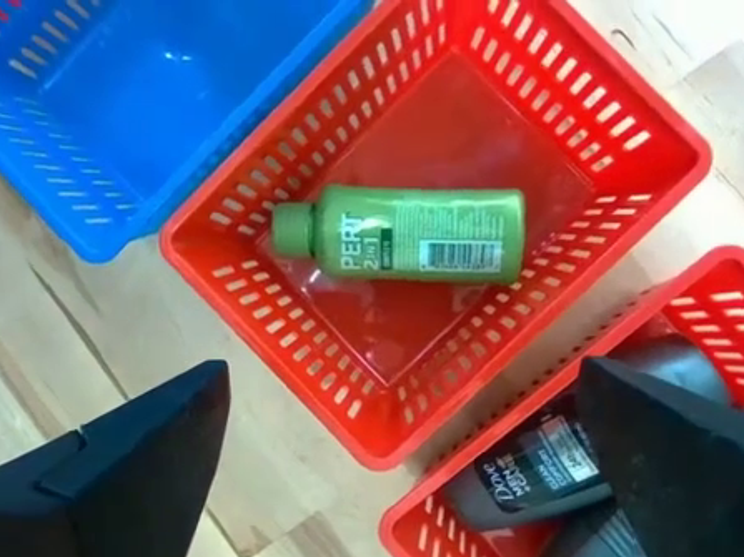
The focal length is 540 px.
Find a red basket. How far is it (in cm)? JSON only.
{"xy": [473, 93], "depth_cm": 22.9}
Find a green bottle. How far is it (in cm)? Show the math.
Position in the image: (376, 233)
Opposite edges: (272, 232), (524, 237)
Size in pixels = sqrt((524 - 272)^2 + (237 - 232)^2) = 252 px
Actual size ≈ 9.9 cm
Depth = focal length * actual size / size in pixels = 540 * 9.9 / 252 = 21.2 cm
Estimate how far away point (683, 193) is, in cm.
17.2
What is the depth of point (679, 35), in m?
0.226
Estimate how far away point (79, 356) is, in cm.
25.0
